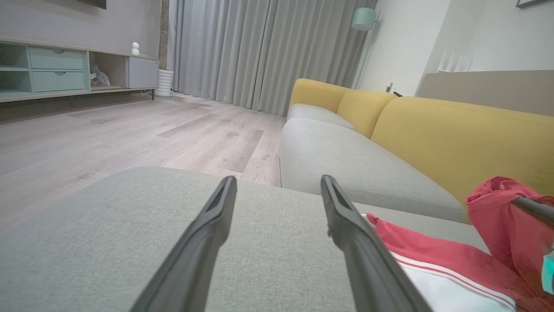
### Estimate how far from the lens point <179, 262> is.
approximately 61 millimetres

### Compute the depth of point <81, 100> in camera coordinates.
approximately 1939 millimetres

### how far is it point <46, 297> to point <504, 142>
approximately 1062 millimetres

